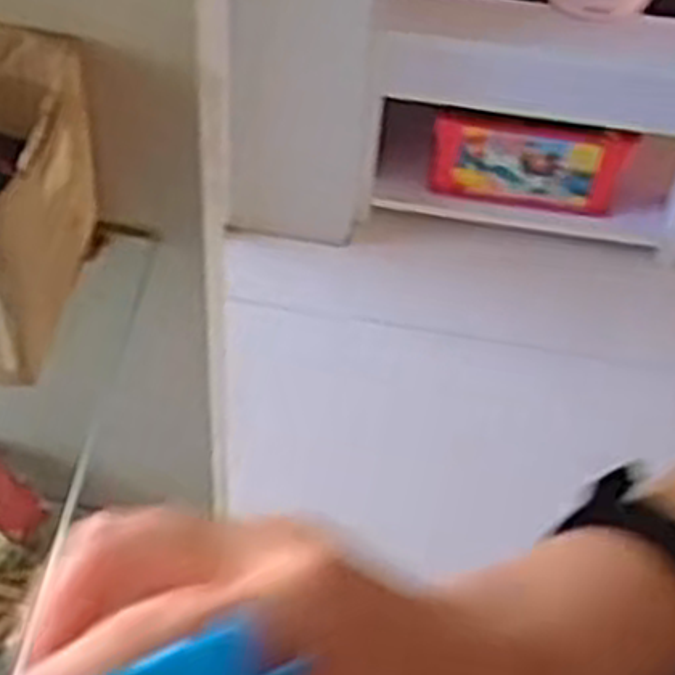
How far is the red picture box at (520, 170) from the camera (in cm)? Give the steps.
Endpoints: (431, 148), (624, 174)
Actual size ~ 25.9 cm
Apparent size = sqrt((624 - 431)**2 + (174 - 148)**2) = 195 px
Focal length ~ 1260 px
Distance from the camera = focal length * actual size / apparent size = 1260 * 25.9 / 195 = 167.4 cm
